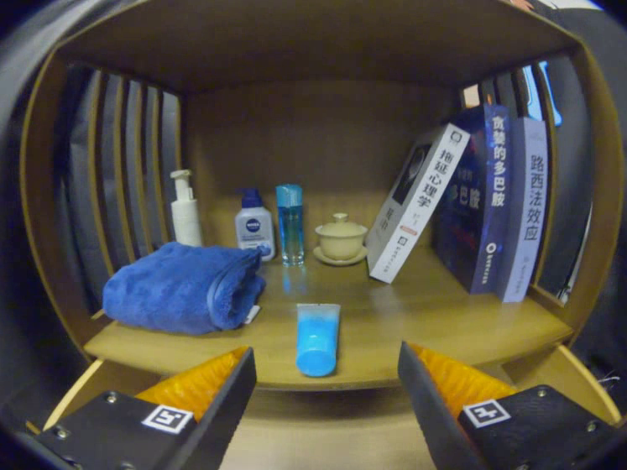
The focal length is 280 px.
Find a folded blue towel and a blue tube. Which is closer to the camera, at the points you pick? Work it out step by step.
Folded blue towel: pixel (180, 287), depth: about 23.2 cm
Blue tube: pixel (317, 339), depth: about 19.7 cm
Compare the depths: 19.7 < 23.2
Answer: blue tube
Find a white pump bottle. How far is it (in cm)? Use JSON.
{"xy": [185, 210], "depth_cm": 38.2}
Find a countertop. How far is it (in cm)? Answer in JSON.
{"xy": [423, 319], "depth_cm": 27.0}
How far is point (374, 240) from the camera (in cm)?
42.3
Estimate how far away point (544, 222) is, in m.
0.254
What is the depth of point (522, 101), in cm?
24.7
